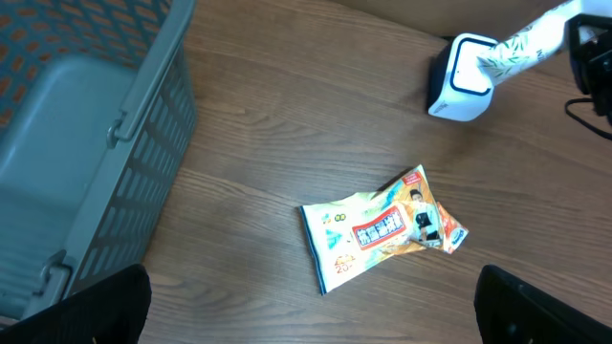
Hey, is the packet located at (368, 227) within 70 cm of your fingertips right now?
Yes.
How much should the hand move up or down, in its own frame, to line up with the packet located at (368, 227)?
Down by 21.0 cm.
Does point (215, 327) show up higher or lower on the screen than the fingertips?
Lower.
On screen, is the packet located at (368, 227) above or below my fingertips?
Above.
